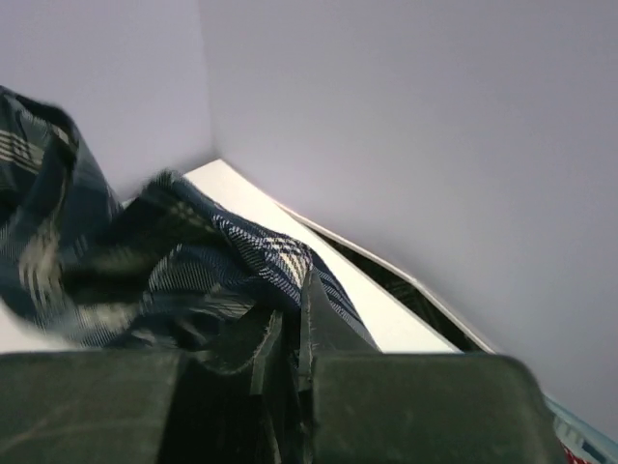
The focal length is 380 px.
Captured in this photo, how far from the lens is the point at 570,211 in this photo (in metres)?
0.503

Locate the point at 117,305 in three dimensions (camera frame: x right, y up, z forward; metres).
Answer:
(-0.106, -0.039, 0.207)

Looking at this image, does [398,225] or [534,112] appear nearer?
[534,112]

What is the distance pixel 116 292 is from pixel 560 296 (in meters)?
0.610

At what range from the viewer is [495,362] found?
3.3 cm

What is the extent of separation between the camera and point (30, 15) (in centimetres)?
60.2

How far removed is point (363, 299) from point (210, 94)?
2.033ft

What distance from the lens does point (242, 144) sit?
3.131 ft

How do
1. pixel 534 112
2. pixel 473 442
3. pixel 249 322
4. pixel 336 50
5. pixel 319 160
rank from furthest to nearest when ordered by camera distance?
pixel 319 160 → pixel 336 50 → pixel 534 112 → pixel 249 322 → pixel 473 442

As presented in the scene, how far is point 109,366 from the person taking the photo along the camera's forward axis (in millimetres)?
33

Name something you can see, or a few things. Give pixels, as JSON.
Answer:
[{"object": "plaid cloth", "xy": [193, 265]}]

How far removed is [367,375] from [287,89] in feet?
2.604

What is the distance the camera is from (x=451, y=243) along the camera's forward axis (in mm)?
671

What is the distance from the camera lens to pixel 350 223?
835 mm

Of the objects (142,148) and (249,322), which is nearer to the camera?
(249,322)

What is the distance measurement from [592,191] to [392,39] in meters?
0.344

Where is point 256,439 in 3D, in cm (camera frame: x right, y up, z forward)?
(-0.9, -3.5, 6.4)

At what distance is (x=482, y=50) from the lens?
0.487 m
